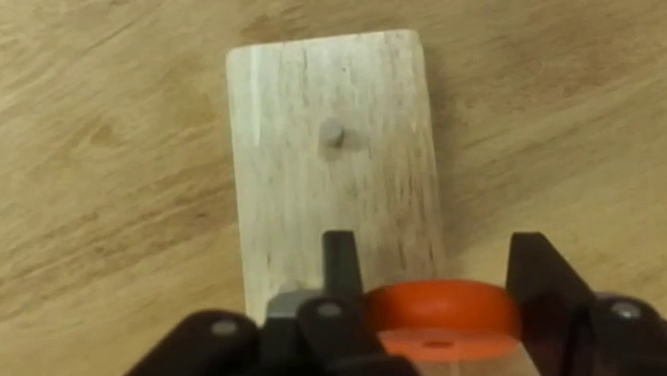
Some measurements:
### how far is it pixel (622, 128) to the wooden stand at (332, 199)
I need it in cm. Number only.
8.6

### Depth to pixel (487, 101), please. I need it in cm. Number only.
20.3

### Please determine how far apart pixel (123, 249) and pixel (459, 226) are. I need it in cm. Number only.
9.5

### camera to pixel (115, 345) distance pls
I need it in cm. Number only.
19.4

### What's the depth to the wooden stand at (332, 199) (cm)? Number only.
18.6

### Estimate depth: pixel (459, 226). I need it in cm. Number only.
19.9

### Checking: how far is pixel (189, 112) from my camera right now (cm)? Number only.
20.1

